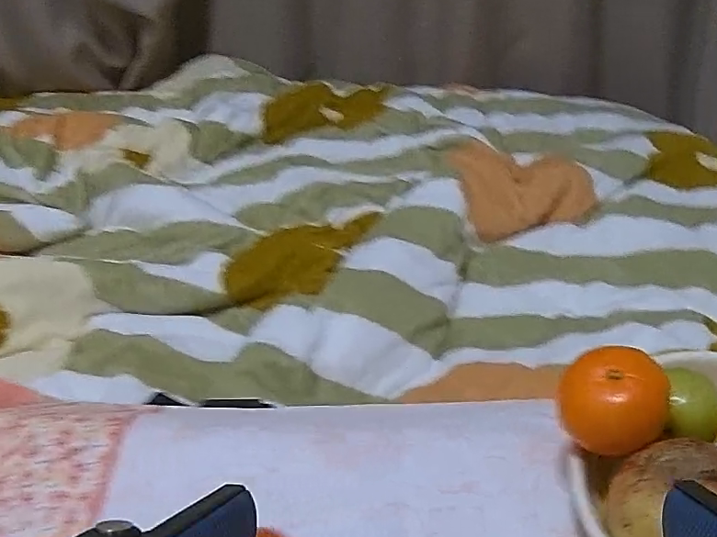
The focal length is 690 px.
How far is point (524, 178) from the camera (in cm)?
95.7
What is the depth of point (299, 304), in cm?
69.9
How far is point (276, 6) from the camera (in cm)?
124.7
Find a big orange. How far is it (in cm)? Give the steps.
Location: (611, 391)
Edge pixels: (557, 401), (668, 401)
Apparent size = 668 - 557 = 111 px
Real size ≈ 5.6 cm
Distance from the camera = focal length × real size / apparent size = 690 × 5.6 / 111 = 34.8 cm
